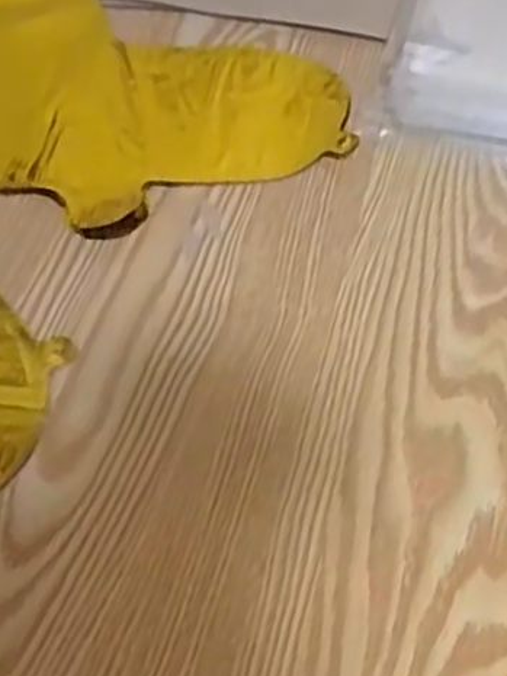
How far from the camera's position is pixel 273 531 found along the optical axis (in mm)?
349

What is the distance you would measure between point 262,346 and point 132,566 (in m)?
0.123

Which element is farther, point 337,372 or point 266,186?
point 266,186

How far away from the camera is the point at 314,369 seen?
0.396m

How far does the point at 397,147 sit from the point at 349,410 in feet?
0.581

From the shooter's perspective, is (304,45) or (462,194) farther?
(304,45)

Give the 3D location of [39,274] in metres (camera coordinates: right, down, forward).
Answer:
(-0.113, -0.034, 0.434)

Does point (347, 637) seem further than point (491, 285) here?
No

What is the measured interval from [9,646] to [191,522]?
8.7 centimetres

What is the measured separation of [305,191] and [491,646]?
25.5 cm

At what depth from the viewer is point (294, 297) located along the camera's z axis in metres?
0.421

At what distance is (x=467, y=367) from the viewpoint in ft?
1.292

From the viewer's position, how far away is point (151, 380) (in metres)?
0.394

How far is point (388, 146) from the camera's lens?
48.0 centimetres

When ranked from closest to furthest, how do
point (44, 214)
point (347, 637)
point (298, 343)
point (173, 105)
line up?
1. point (347, 637)
2. point (298, 343)
3. point (44, 214)
4. point (173, 105)

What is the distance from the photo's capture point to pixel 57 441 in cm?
37.6

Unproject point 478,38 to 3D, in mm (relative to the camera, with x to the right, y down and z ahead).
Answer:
(137, -182, 511)

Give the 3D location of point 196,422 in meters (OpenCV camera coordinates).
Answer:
(-0.026, 0.039, 0.380)

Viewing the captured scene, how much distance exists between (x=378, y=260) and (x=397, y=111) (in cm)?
11.3

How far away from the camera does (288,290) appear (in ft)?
1.389

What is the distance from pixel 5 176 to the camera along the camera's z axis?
0.480 meters

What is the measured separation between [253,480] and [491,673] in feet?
0.397

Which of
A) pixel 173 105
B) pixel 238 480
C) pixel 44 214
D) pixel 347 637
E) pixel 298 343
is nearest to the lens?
pixel 347 637
